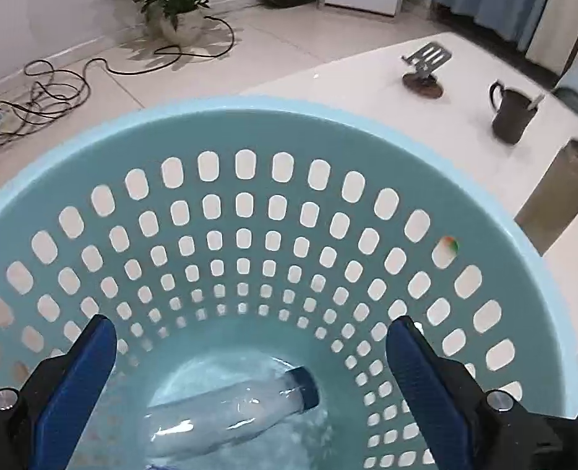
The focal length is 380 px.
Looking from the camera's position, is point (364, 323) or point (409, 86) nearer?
point (364, 323)

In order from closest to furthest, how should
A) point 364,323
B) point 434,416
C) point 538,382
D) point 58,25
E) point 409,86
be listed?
point 434,416, point 538,382, point 364,323, point 409,86, point 58,25

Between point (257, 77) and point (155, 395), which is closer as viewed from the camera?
point (155, 395)

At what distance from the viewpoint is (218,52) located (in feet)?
5.004

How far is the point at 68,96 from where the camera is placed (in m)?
1.256

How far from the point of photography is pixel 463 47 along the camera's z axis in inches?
36.28

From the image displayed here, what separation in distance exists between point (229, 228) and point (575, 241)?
1.989 ft

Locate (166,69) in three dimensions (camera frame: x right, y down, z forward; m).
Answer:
(-0.498, -0.684, 1.414)

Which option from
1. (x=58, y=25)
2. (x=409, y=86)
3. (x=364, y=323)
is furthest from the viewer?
(x=58, y=25)

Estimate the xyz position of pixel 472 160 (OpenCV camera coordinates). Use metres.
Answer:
(0.320, -0.125, 0.600)

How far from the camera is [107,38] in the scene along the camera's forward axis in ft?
4.835

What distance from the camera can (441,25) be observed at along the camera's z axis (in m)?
2.104

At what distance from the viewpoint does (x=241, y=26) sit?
5.652 feet

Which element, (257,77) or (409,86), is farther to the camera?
(257,77)

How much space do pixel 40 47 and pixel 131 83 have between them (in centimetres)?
52.6

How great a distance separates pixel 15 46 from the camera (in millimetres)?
1175

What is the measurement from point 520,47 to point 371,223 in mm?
2299

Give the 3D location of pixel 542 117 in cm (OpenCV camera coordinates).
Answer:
(62.8, -27.6, 75.3)

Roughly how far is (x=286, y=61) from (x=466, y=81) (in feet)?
3.092

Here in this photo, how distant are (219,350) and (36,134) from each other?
1.291 meters

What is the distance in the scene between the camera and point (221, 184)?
18.6cm

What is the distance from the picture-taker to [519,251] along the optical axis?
0.135m

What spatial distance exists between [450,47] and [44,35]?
1593mm
